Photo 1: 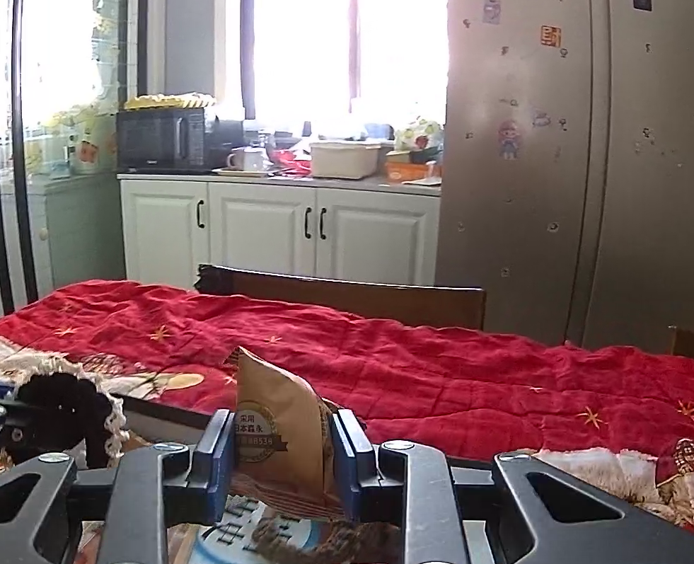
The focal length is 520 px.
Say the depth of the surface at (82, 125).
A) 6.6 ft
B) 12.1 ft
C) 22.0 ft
A
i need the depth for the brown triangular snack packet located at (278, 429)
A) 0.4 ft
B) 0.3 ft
A
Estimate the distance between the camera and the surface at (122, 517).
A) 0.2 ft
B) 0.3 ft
A
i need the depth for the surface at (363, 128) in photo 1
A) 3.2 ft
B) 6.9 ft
B
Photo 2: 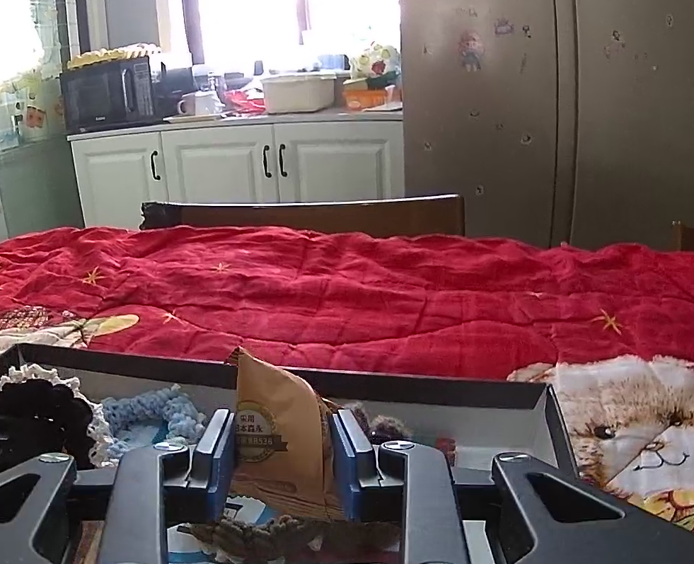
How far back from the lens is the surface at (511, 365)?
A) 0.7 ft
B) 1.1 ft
B
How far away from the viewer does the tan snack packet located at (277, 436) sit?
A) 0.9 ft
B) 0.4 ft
B
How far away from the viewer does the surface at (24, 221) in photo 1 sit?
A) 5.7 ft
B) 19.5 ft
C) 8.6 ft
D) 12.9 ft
A
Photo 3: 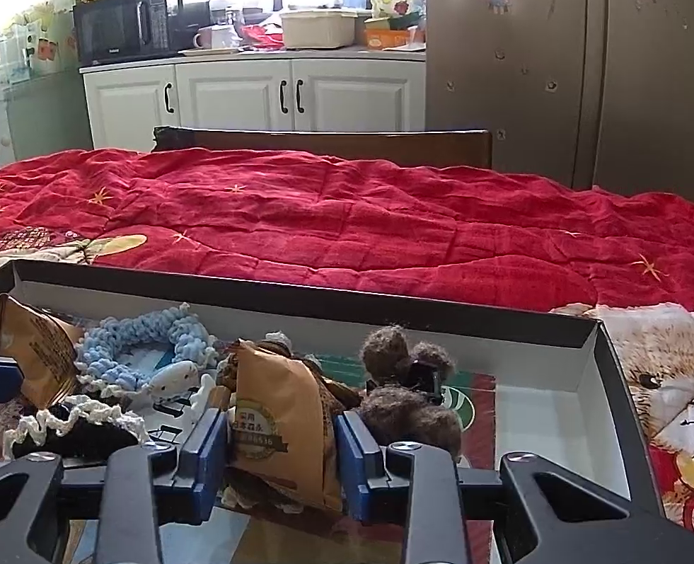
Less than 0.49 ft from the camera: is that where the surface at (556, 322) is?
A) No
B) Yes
A
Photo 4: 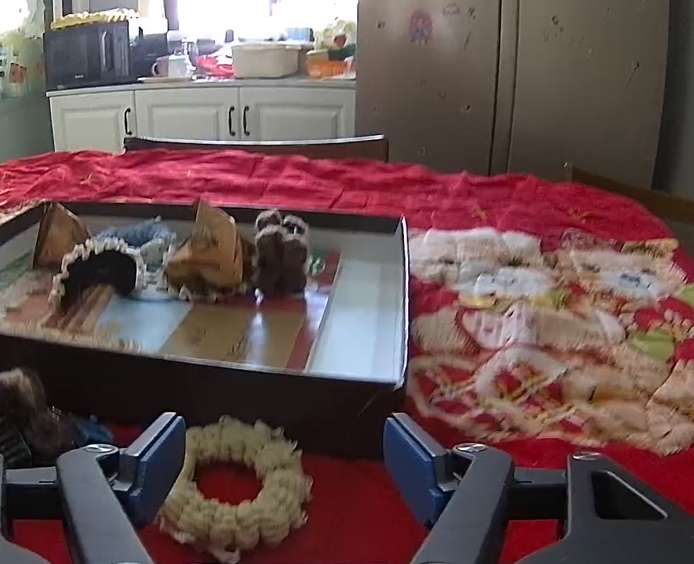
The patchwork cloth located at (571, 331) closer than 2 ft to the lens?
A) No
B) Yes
B
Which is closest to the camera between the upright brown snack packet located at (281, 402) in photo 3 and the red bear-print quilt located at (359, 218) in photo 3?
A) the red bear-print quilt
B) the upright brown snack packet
B
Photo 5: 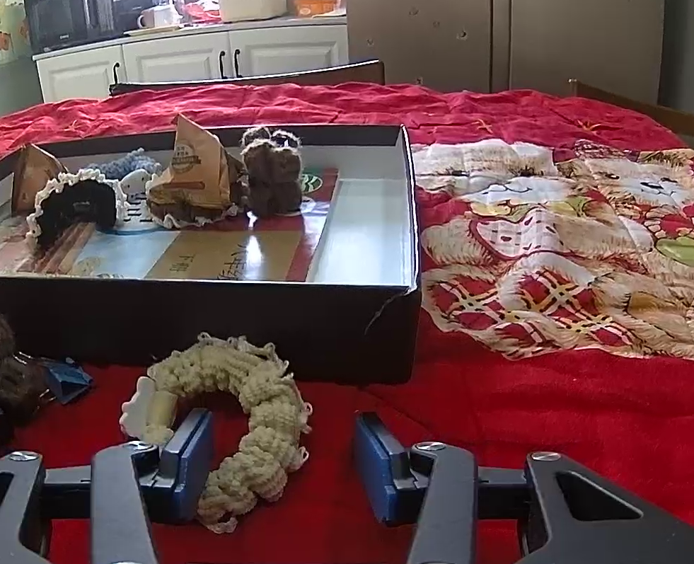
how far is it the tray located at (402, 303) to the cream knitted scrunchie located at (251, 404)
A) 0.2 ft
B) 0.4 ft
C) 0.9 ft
A
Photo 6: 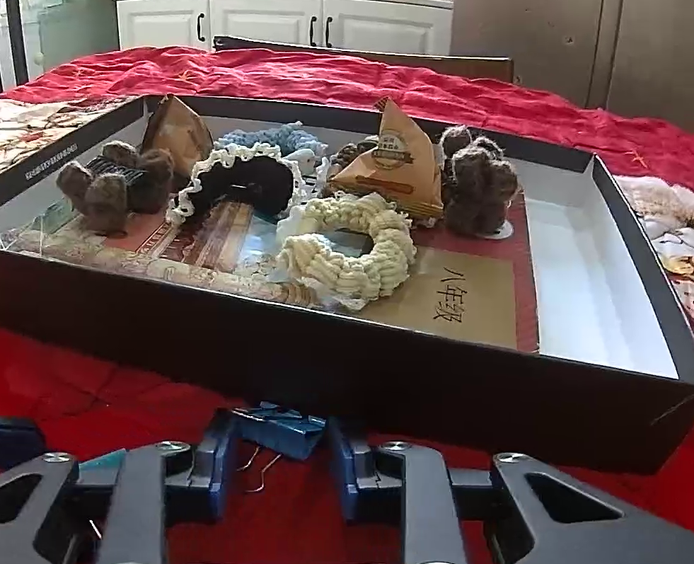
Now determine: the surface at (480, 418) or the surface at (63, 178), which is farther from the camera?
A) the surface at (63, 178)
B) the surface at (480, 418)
A
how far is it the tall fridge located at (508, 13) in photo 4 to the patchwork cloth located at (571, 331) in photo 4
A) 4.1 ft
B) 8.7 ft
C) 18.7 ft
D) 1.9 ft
A
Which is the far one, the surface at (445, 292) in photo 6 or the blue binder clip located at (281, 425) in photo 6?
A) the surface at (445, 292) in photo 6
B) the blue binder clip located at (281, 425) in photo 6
A
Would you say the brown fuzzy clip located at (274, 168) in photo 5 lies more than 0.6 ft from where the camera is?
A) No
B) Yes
B
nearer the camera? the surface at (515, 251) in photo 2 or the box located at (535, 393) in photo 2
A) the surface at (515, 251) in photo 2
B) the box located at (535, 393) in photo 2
B
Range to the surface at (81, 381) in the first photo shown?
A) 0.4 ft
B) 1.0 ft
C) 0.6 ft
C
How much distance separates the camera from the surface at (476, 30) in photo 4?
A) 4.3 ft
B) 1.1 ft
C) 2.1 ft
A
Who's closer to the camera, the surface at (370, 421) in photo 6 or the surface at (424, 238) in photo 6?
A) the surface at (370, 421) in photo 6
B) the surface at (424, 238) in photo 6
A
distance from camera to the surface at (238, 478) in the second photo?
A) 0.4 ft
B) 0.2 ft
A
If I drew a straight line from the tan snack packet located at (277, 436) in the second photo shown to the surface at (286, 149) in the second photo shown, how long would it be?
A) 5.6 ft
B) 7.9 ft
A
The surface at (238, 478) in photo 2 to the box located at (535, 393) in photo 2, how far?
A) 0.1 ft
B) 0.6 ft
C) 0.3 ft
B
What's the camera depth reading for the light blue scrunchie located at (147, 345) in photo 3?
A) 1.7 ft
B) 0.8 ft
B
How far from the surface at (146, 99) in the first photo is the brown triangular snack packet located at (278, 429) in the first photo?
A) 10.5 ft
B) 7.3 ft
B
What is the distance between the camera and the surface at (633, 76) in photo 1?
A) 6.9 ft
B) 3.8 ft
B
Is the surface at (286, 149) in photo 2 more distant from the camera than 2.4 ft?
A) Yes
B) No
A
